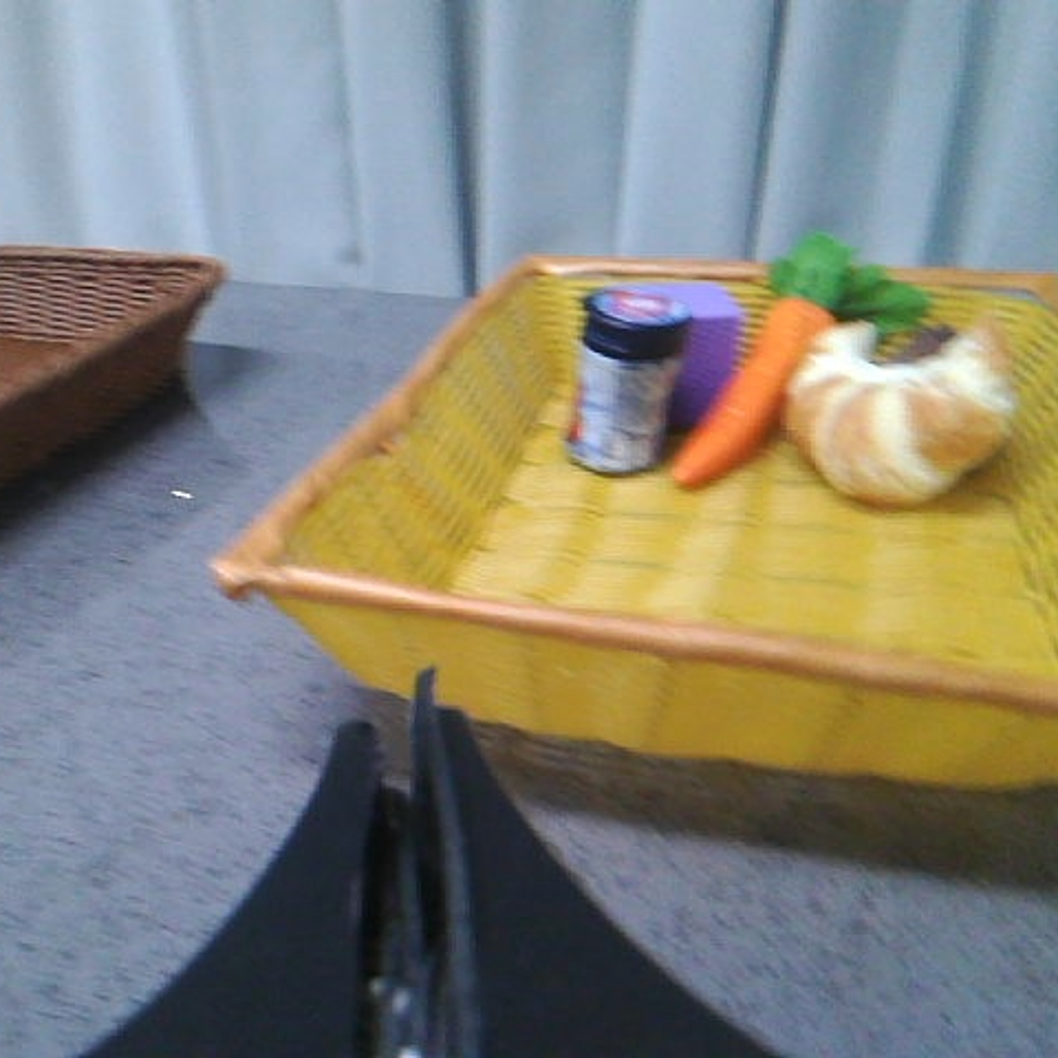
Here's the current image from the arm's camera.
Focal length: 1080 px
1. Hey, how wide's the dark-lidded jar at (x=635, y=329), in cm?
I'd estimate 4.3cm.
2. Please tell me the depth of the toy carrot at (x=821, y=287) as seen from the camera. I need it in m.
0.570m, roughly.
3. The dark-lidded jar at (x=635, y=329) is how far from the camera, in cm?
Its depth is about 47.9cm.
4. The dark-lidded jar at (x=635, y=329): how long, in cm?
That's around 8.4cm.
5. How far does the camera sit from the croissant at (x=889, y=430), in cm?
About 45.5cm.
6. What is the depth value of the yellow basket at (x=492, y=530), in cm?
Looks like 47.8cm.
